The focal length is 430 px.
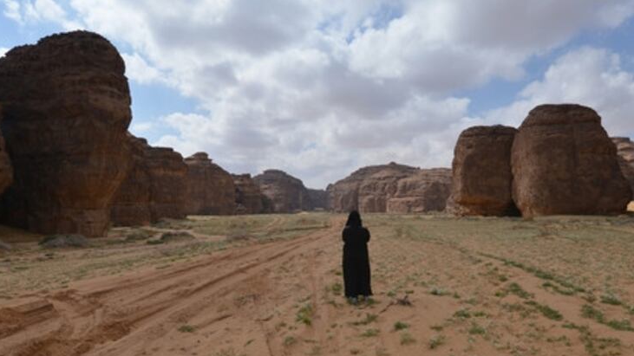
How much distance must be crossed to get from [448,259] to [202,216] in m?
68.3

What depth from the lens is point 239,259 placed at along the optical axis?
16.9 metres

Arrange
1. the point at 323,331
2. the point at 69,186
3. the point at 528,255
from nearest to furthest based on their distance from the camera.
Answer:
the point at 323,331
the point at 528,255
the point at 69,186

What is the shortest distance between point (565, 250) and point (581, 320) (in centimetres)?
1069

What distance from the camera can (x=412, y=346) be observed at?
254 inches

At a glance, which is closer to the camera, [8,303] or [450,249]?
[8,303]

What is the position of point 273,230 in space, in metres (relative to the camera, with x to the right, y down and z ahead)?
(-3.33, 4.31, 35.96)

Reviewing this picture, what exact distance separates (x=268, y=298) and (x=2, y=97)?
116 feet

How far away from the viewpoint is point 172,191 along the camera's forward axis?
63246 mm

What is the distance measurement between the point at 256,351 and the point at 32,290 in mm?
7557

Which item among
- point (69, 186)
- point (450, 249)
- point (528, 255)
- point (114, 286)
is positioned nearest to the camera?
point (114, 286)

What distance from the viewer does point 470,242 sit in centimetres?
2143

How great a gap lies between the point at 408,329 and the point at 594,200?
42025mm

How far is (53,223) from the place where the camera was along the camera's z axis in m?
33.0

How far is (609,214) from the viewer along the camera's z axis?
39961mm

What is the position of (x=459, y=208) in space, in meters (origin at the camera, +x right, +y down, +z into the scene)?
(19.18, 4.05, 56.12)

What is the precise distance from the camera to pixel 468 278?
1169 cm

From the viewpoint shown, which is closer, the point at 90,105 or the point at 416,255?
the point at 416,255

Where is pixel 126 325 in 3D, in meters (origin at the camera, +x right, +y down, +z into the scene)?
(-3.47, 2.73, 8.45)

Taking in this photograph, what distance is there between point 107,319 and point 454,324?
6.47 m

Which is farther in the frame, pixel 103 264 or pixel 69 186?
pixel 69 186

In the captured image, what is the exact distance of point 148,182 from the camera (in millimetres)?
52043

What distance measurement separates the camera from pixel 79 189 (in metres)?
32.4
